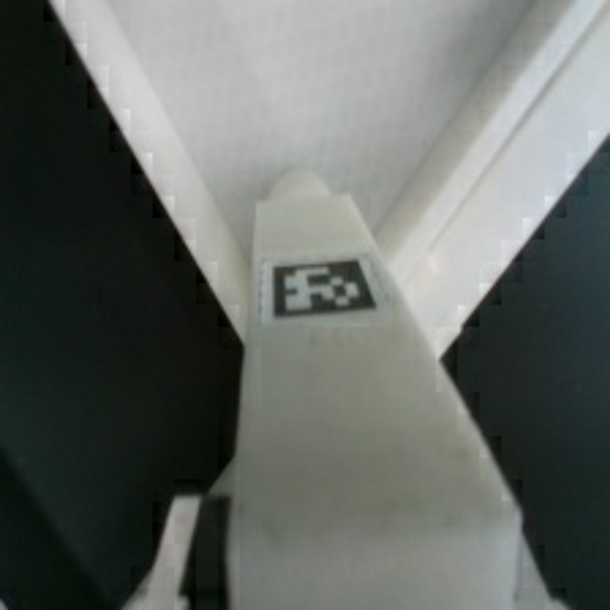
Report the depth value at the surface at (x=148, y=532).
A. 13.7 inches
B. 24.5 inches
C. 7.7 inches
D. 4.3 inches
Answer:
C. 7.7 inches
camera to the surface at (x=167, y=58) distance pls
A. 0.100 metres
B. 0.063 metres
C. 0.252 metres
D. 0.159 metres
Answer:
D. 0.159 metres
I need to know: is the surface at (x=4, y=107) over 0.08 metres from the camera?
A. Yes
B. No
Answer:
A. Yes
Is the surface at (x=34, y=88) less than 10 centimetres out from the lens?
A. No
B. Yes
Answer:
A. No
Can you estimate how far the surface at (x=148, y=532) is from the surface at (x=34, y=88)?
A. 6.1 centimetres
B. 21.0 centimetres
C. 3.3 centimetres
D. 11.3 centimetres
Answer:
D. 11.3 centimetres
